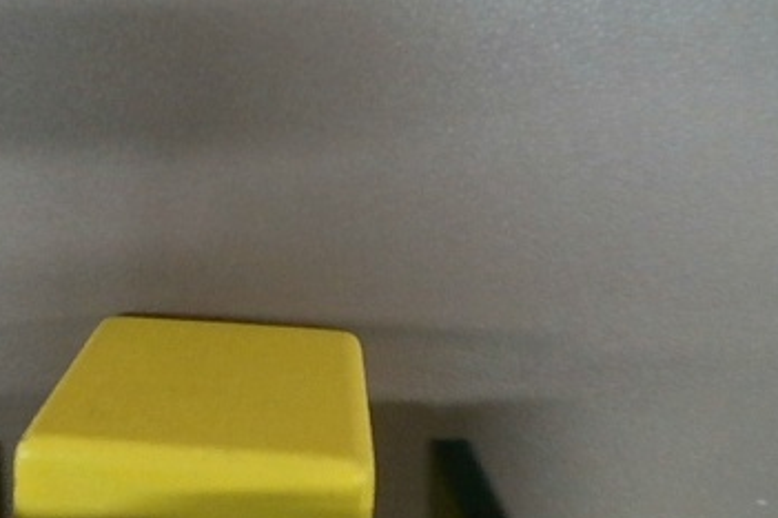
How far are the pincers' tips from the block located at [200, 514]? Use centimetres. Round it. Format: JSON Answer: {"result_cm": 4}
